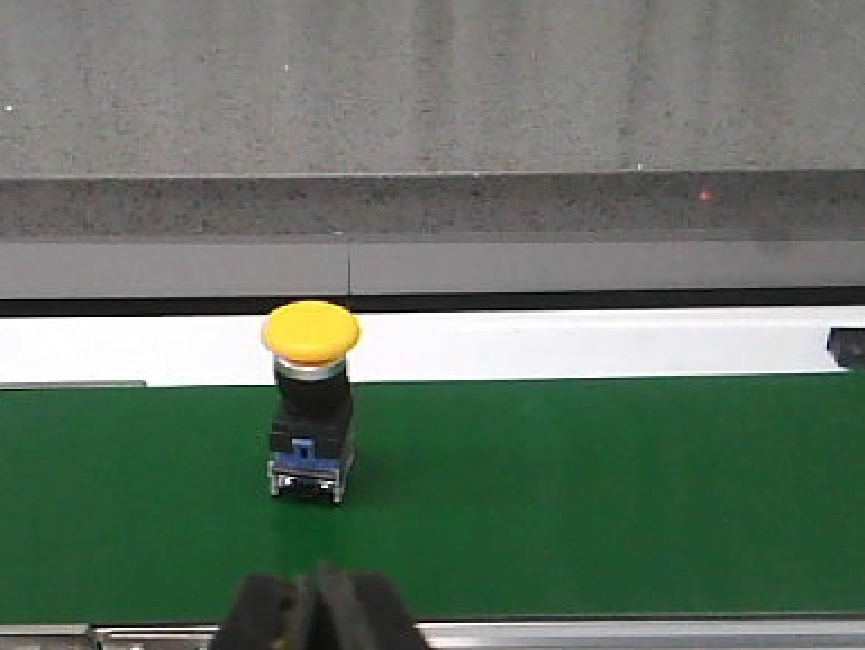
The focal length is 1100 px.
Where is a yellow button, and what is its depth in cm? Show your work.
Pixel: (306, 331)
Edges: (261, 332), (358, 332)
Apparent span = 358 - 261 = 97 px
True span ≈ 3.6 cm
Depth = focal length × true span / apparent span = 1100 × 3.6 / 97 = 40.8 cm
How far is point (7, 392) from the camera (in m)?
0.519
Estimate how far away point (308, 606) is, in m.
0.108
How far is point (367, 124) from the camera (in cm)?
71.2
